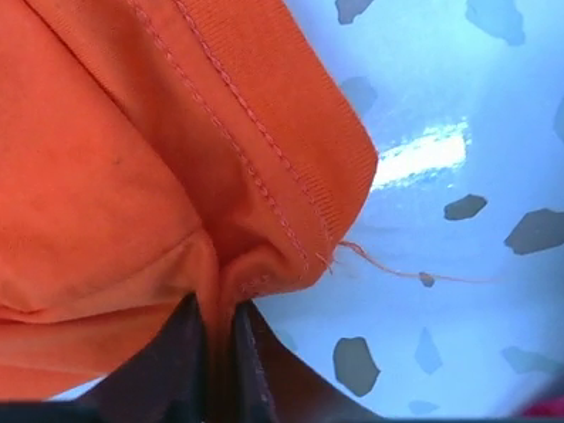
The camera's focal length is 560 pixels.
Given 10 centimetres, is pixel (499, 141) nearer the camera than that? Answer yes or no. No
